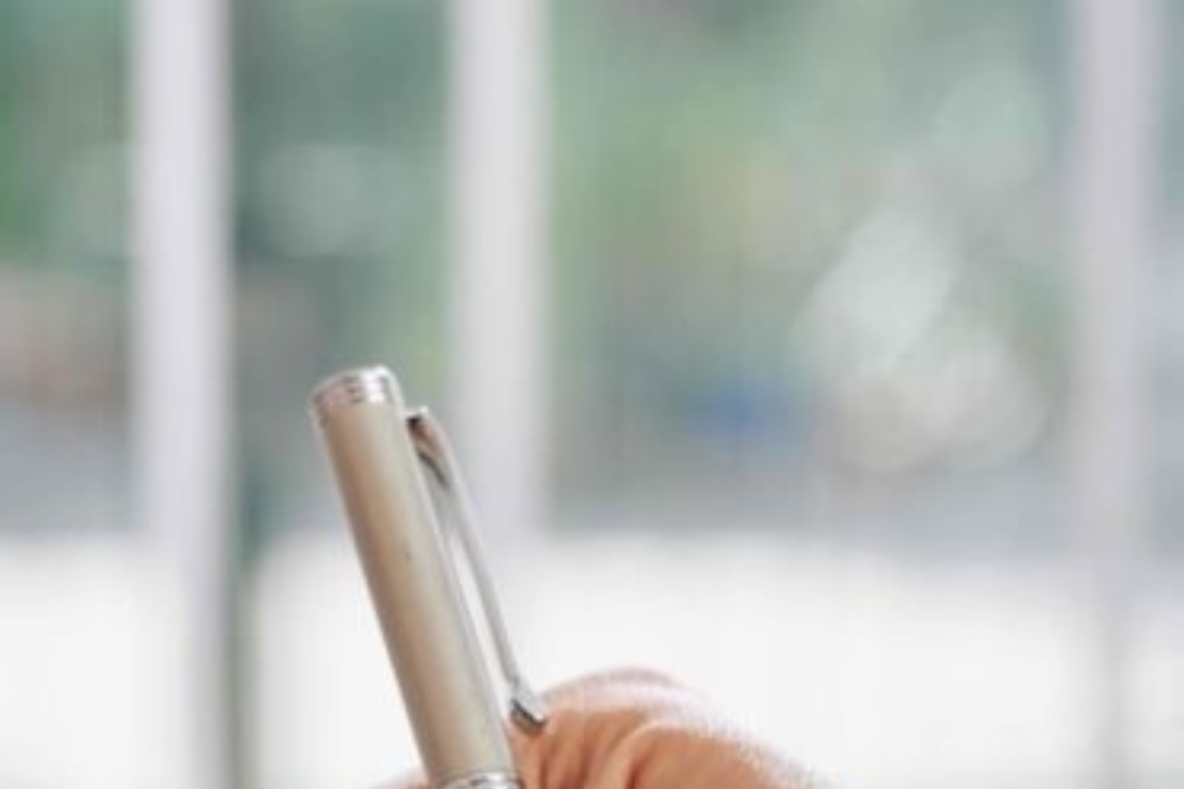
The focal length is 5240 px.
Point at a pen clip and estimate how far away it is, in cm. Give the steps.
Location: (470, 563)
Edge pixels: (416, 410), (534, 729)
Size in pixels = sqrt((534 - 416)^2 + (729 - 410)^2) = 340 px
Actual size: about 3.8 cm
Distance from the camera = focal length * actual size / size in pixels = 5240 * 3.8 / 340 = 58.6 cm
